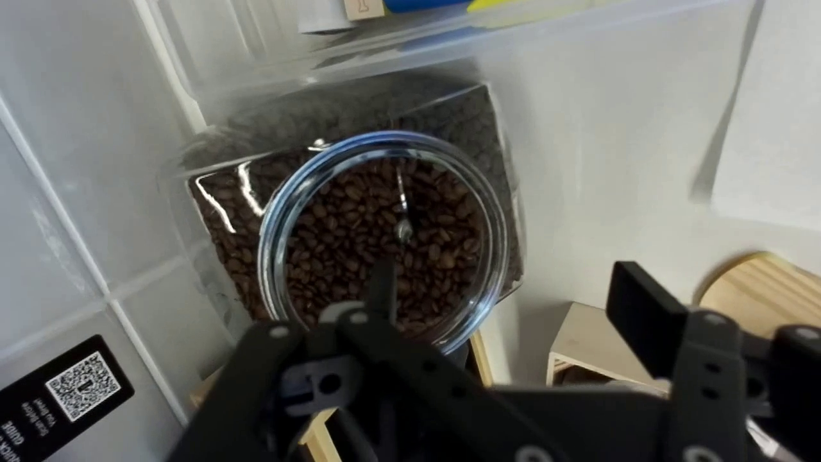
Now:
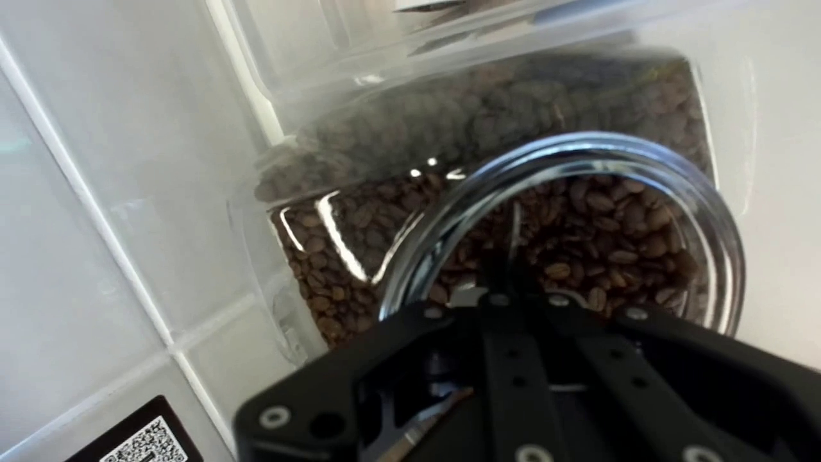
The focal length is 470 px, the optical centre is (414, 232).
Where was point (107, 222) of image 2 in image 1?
[55, 192]
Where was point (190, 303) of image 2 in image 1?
[125, 262]
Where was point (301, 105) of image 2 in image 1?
[222, 104]
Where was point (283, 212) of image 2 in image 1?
[198, 179]
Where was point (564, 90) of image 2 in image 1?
[395, 103]
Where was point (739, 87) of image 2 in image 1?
[540, 105]
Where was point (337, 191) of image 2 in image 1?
[239, 165]
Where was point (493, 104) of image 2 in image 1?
[349, 109]
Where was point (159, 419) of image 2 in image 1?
[96, 354]
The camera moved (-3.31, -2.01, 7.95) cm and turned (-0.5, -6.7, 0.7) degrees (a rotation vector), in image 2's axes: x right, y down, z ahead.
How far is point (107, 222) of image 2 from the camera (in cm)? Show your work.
Match in image 1: (55, 192)
Lens distortion: small
With the camera's turn undone = (55, 192) rotated by (0.5, 6.7, -0.7) degrees = (135, 195)
Disparity in x = 135 - 107 = 28 px
Pixels from centre = 135 - 414 = -279 px
Depth = (focal length * move right - pixels from centre * move ahead) / disparity = (470 * (-3.31) - (-279) * 7.95) / 28 = (-1555.7 - (-2218.05)) / 28 = 662.35 / 28 = 23.7 cm
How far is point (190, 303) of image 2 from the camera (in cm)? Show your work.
Match in image 1: (125, 262)
Lens distortion: small
With the camera's turn undone = (125, 262) rotated by (0.5, 6.7, -0.7) degrees = (196, 259)
Disparity in y = 259 - 303 = -44 px
Pixels from centre = 259 - 232 = 27 px
Depth = (focal length * move down - pixels from centre * move ahead) / disparity = (470 * (-2.01) - 27 * 7.95) / (-44) = (-944.7 - 214.65) / (-44) = -1159.35 / (-44) = 26.3 cm
